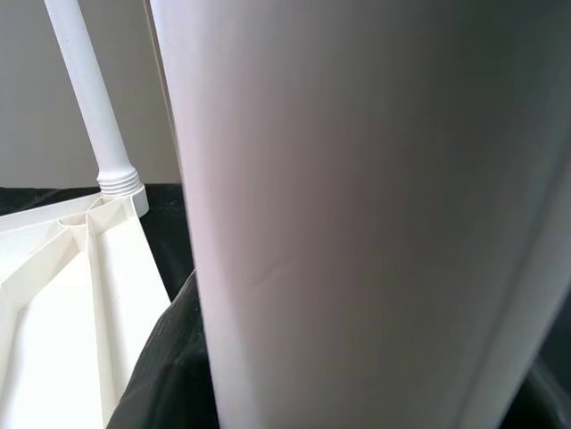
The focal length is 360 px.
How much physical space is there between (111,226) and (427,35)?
1.404 feet

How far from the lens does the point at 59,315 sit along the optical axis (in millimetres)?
312

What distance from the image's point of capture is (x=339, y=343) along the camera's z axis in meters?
0.057

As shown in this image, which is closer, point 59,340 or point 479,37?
point 479,37

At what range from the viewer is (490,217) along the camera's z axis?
0.050 meters

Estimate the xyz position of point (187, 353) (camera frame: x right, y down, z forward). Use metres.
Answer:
(-0.017, 0.025, 0.063)

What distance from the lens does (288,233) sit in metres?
0.052

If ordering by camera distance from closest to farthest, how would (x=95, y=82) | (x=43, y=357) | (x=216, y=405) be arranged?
(x=216, y=405) → (x=43, y=357) → (x=95, y=82)

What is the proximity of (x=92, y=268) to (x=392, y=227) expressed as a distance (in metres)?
0.363

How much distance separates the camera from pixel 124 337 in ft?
0.896

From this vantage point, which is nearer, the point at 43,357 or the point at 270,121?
the point at 270,121

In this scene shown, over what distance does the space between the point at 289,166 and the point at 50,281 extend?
0.401m

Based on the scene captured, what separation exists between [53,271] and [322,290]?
399 mm

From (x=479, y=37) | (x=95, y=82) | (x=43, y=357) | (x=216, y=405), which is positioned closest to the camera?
(x=479, y=37)

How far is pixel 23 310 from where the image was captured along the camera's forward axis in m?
0.327

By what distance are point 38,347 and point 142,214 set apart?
19.2cm

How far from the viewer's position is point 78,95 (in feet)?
1.253

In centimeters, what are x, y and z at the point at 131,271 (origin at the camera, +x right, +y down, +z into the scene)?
(-14.9, 5.9, 35.1)

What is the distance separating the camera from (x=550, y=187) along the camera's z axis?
1.98 inches

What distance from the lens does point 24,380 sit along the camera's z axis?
0.253 m

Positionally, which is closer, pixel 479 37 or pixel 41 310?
pixel 479 37

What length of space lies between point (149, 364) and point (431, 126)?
59 mm

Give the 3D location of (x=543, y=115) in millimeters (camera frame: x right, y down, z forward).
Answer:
(33, -12, 45)
